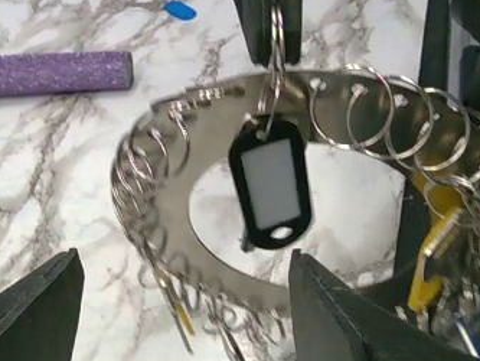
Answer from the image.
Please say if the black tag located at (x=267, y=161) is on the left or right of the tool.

right

